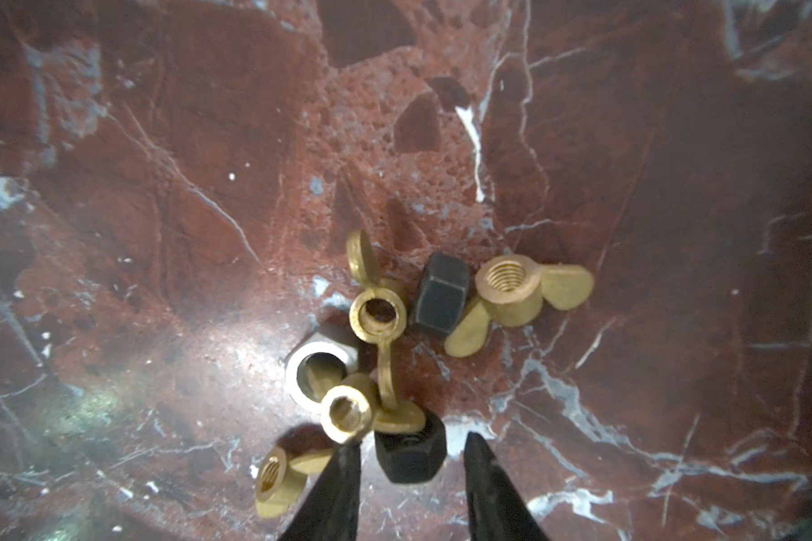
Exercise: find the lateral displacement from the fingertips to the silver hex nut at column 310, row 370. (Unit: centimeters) 3.3 cm to the left
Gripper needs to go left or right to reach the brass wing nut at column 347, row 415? Left
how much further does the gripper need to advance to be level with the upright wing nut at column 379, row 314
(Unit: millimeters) Approx. 22 mm
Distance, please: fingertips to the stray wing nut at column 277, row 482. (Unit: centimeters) Approx. 4.8 cm
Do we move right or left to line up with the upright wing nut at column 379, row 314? Left
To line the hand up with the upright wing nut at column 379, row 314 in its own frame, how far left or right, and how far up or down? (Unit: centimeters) 1.2 cm to the left, 3.1 cm up
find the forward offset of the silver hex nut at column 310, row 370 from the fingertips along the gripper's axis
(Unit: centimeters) Approx. 1.0 cm
